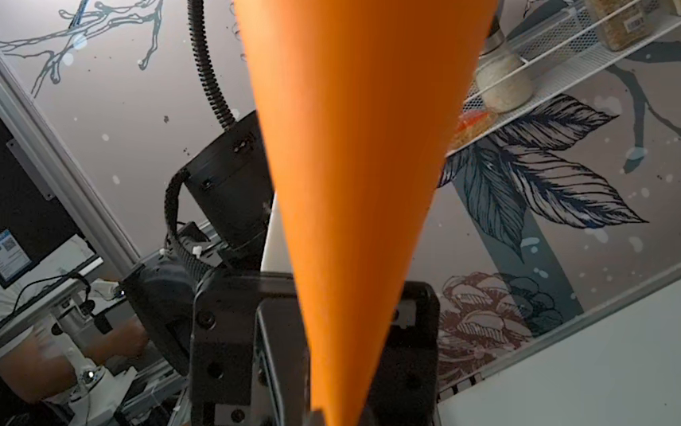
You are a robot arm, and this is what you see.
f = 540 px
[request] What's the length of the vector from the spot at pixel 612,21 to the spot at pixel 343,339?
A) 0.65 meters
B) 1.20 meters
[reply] A
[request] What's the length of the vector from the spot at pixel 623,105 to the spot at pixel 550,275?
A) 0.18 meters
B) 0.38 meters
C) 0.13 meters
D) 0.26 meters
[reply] D
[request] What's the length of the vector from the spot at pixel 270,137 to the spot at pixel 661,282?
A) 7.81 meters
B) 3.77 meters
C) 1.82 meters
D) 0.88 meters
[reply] D
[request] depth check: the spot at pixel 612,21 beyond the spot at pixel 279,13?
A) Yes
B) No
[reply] A
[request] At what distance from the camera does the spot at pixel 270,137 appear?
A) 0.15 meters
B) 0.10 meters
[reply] B
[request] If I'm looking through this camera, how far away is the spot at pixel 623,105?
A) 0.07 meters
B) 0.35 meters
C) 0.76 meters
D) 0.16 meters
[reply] C
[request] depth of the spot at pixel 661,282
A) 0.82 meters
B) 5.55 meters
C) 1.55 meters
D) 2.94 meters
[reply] A
